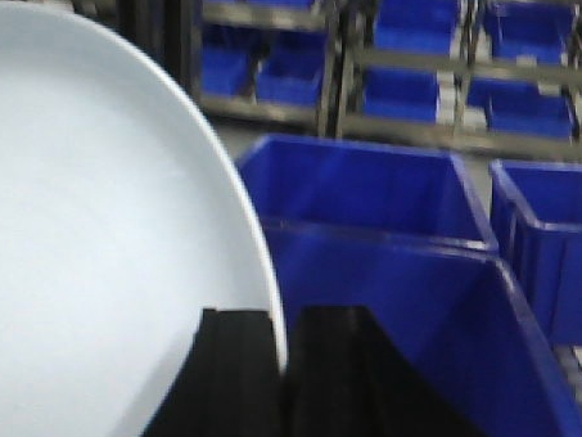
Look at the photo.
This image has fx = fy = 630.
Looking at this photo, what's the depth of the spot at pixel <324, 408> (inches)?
4 inches
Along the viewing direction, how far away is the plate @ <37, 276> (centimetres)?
16 centimetres
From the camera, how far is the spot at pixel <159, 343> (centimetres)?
15 centimetres
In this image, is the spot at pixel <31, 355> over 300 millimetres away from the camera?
no
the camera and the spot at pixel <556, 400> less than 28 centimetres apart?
no
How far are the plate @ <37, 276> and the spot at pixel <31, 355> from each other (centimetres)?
2 centimetres
